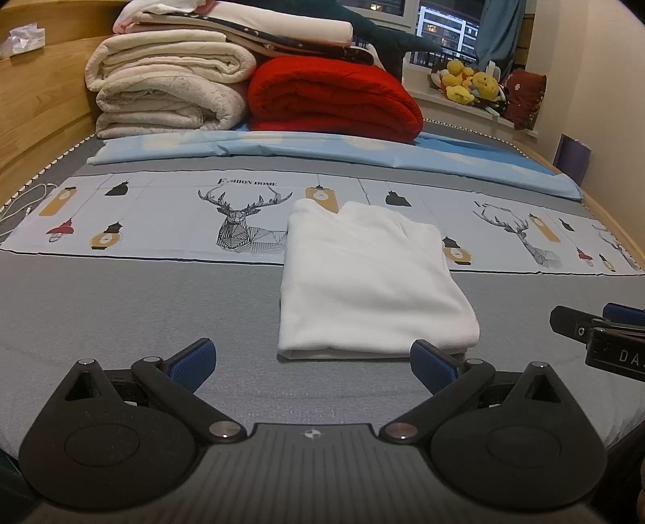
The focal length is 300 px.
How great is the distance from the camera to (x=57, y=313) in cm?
30.2

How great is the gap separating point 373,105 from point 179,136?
59.3cm

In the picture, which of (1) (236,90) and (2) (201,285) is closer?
(2) (201,285)

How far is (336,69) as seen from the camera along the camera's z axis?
2.460ft

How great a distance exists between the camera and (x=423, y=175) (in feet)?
2.486

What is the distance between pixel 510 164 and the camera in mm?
979

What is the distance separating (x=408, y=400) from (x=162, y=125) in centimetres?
98.4

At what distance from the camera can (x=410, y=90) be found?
4.052ft

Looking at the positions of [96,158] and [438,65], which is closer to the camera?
[96,158]

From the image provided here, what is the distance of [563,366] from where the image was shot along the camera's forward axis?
1.020ft

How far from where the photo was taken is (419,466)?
4.8 centimetres

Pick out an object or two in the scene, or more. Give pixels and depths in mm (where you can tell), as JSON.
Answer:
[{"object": "small white garment", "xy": [371, 278], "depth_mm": 351}, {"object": "red quilt", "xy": [331, 101], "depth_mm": 806}, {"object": "light blue sheet", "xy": [323, 149], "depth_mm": 762}, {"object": "wooden headboard", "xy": [36, 105]}]

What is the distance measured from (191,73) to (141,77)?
0.167m

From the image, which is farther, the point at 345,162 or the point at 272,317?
the point at 345,162

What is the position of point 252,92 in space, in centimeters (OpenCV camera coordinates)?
(-18.7, -53.7, 78.1)

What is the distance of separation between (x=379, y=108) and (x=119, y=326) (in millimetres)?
892

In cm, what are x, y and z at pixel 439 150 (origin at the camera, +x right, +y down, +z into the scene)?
(44.9, -42.6, 95.0)

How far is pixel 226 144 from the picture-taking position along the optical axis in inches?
28.63
